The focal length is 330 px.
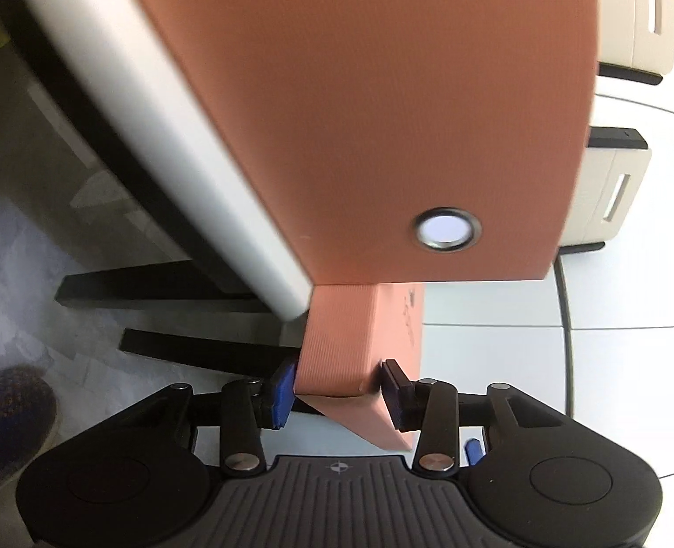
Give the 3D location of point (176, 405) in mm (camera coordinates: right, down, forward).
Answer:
(-45, 37, 80)

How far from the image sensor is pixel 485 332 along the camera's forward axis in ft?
2.013

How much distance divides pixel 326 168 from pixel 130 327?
0.484 meters

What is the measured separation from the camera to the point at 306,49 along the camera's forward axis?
0.070 meters

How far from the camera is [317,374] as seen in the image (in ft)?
0.455

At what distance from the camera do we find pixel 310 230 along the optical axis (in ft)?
0.430

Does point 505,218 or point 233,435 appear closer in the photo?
point 233,435

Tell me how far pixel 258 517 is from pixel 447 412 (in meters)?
0.057

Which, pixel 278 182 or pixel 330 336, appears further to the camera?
pixel 330 336

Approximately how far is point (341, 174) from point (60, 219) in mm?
433

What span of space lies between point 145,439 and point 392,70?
108 mm

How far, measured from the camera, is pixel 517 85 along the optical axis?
6.7 cm

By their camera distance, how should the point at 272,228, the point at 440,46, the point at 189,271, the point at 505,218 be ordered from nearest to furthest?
the point at 440,46 < the point at 505,218 < the point at 272,228 < the point at 189,271

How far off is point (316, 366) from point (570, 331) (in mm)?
652

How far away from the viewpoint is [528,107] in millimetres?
71

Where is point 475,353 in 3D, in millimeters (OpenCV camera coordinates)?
(274, 156, 599)

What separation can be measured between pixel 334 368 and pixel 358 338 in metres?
0.017

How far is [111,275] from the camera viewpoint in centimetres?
28.3

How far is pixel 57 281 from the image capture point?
12.64 inches

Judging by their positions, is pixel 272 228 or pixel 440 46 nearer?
pixel 440 46

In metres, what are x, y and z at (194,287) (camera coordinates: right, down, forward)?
(-0.105, 0.009, 0.229)

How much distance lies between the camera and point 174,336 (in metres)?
0.388

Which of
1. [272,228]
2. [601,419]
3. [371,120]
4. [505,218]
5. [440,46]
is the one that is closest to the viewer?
[440,46]
